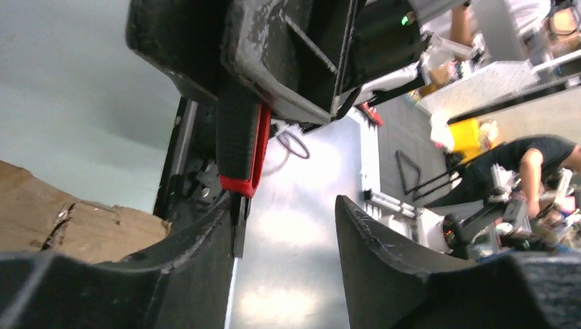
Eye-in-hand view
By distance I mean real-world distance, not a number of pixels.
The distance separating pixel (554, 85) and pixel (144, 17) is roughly 4.62 meters.
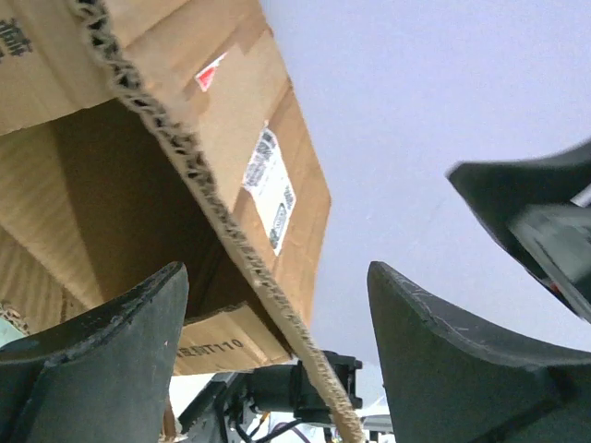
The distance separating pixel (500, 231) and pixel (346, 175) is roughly 0.54 meters.
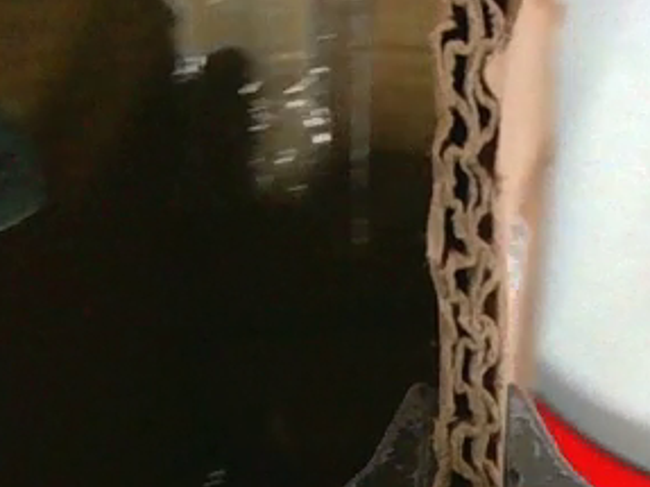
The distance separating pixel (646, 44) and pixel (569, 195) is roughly 0.09 meters.
